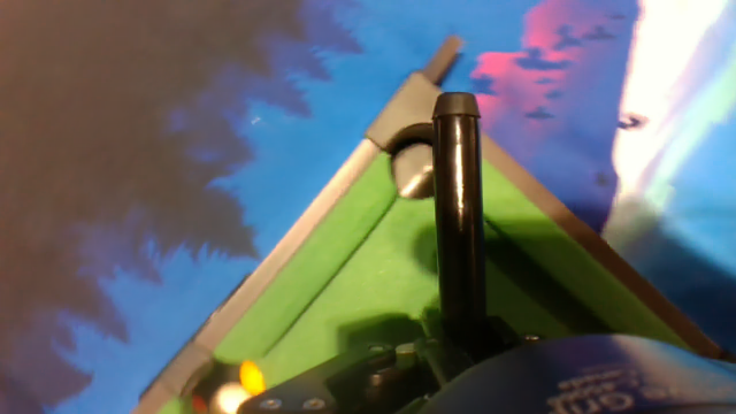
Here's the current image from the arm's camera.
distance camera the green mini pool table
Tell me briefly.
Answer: It's roughly 25.7 centimeters from the lens.
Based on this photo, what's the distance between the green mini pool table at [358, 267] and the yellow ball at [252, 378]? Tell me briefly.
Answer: About 7.9 centimeters, straight-line.
